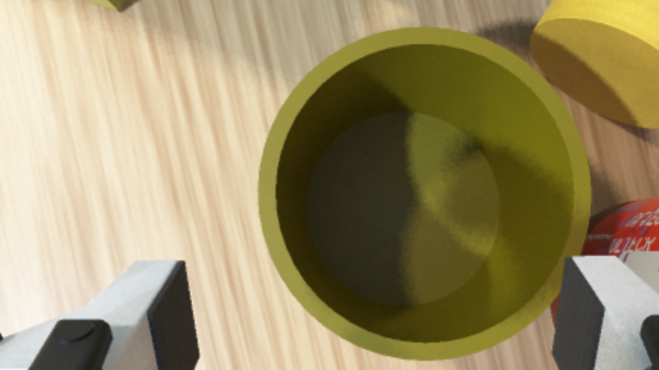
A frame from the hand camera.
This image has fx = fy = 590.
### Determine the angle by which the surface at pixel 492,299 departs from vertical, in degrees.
approx. 4 degrees

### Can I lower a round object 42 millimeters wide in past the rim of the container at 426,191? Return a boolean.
true

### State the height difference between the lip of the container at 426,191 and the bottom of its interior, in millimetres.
approx. 57 millimeters

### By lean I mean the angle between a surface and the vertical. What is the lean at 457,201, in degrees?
approx. 90 degrees

